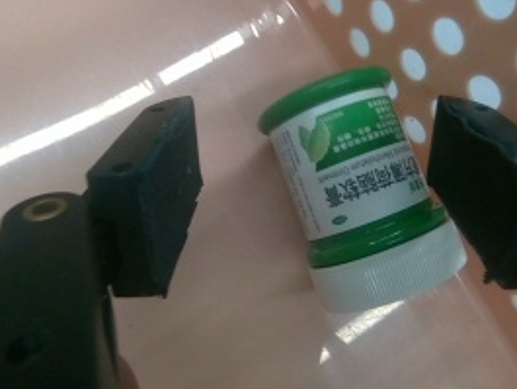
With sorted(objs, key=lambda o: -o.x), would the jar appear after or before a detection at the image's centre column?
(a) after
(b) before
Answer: (b)
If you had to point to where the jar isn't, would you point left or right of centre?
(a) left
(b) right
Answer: (a)
